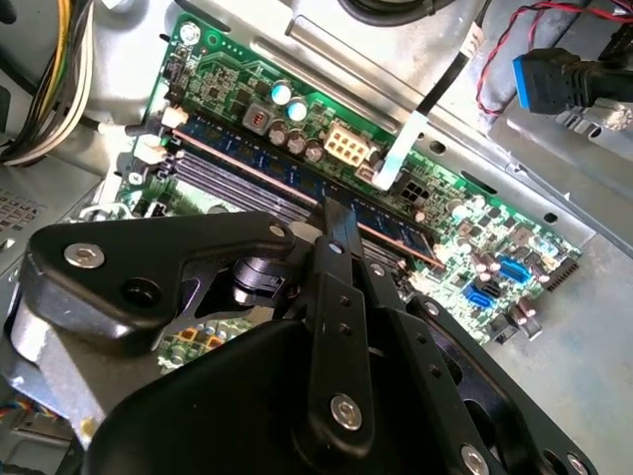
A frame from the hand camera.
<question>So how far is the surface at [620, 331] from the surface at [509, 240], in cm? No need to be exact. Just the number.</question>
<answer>7</answer>
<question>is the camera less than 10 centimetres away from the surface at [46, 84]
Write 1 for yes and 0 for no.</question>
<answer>0</answer>
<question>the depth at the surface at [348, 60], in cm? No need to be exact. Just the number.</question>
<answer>18</answer>
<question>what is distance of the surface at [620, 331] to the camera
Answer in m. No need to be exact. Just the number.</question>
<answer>0.20</answer>
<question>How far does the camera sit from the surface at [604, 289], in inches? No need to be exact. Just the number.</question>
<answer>8</answer>
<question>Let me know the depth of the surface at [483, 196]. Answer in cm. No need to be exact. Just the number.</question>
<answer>21</answer>
